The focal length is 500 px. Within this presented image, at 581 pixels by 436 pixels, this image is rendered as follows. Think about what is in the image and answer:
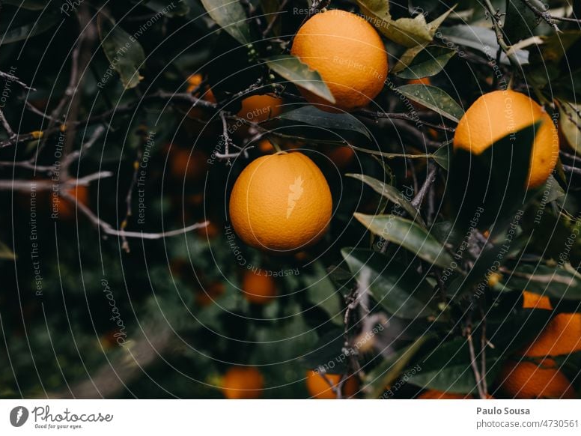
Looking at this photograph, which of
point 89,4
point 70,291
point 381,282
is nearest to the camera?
point 381,282

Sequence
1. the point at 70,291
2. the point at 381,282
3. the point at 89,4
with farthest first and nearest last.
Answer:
the point at 70,291, the point at 89,4, the point at 381,282

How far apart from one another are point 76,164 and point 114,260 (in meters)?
0.18

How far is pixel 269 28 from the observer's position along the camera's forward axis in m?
0.44

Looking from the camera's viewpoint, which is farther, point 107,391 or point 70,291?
point 70,291

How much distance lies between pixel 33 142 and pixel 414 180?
430 mm

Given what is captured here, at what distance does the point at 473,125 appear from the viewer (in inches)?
15.3

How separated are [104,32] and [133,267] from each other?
360 mm

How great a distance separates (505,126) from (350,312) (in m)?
0.22

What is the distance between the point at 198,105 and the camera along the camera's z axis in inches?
19.8

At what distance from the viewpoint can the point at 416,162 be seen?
0.56 meters

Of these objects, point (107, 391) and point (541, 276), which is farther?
point (107, 391)

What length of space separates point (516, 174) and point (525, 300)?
6.4 inches

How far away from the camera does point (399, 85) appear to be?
0.51 m

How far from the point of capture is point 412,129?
1.71 ft

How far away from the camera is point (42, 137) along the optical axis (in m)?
0.50

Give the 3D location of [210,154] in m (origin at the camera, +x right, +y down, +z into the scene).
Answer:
(-0.10, -0.08, 0.60)

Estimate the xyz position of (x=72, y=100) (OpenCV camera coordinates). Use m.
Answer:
(-0.23, -0.12, 0.52)

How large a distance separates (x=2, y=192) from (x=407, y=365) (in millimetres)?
496

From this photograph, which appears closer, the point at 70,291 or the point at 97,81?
the point at 97,81

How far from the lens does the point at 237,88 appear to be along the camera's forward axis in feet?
1.56

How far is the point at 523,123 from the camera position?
15.0 inches

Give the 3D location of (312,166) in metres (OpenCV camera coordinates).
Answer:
(0.02, -0.05, 0.45)
